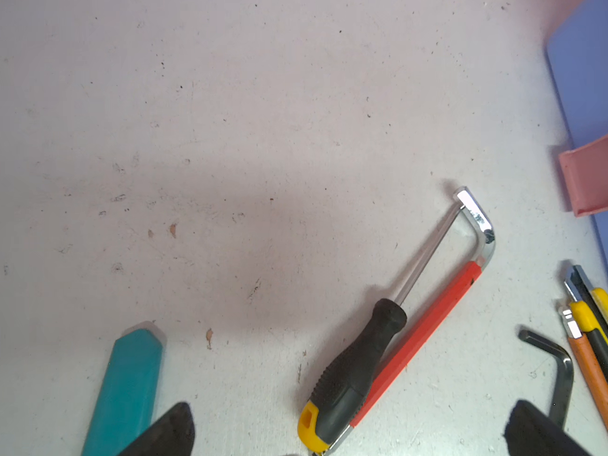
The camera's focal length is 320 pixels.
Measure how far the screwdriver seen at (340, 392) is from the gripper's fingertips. About 8.0 cm.
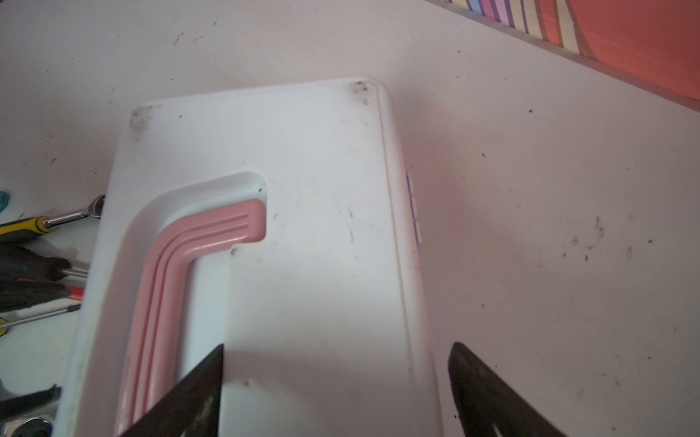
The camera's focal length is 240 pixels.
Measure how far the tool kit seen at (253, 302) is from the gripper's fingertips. About 3.6 cm.
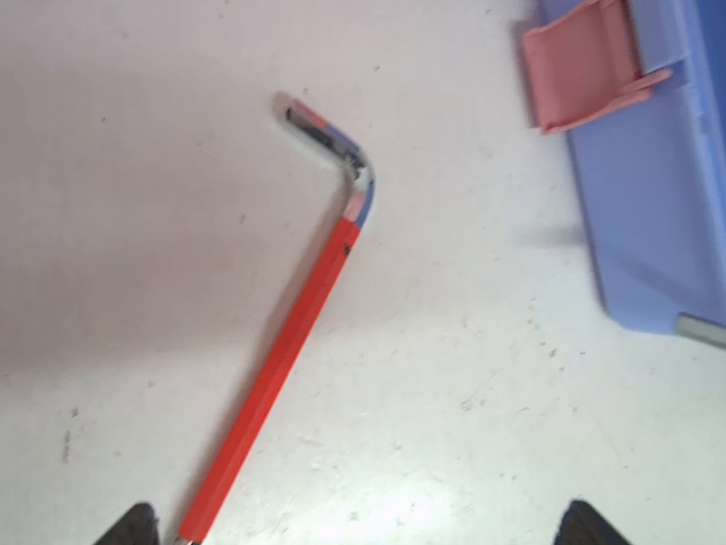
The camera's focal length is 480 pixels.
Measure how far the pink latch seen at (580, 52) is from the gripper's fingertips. About 21.2 cm.
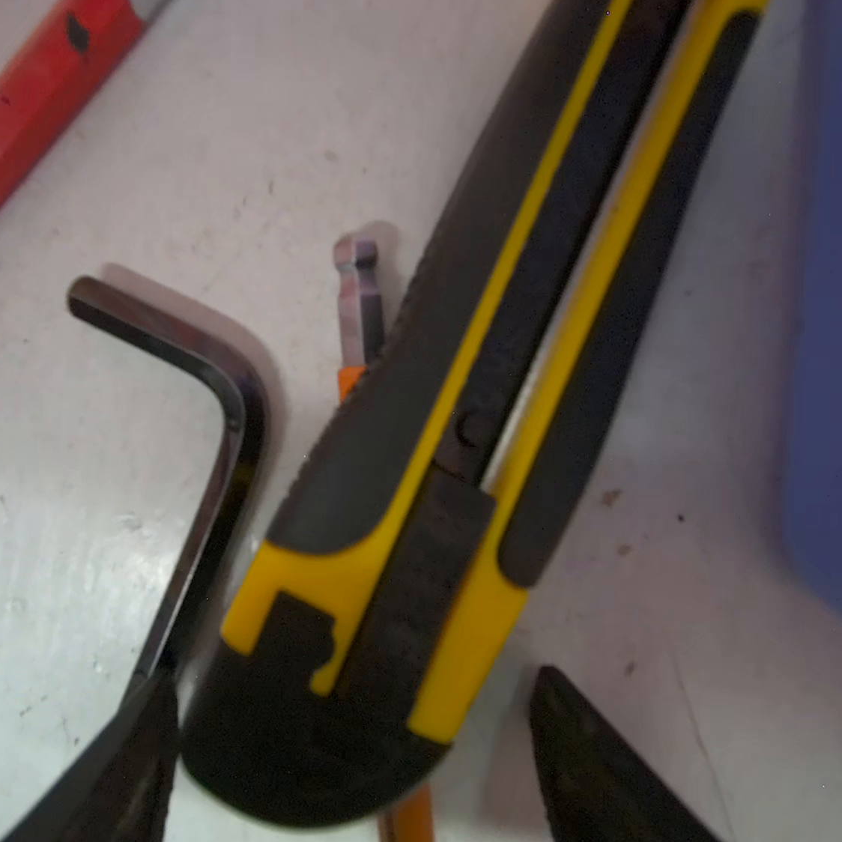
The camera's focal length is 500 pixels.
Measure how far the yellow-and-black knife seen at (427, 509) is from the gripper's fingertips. About 4.6 cm.
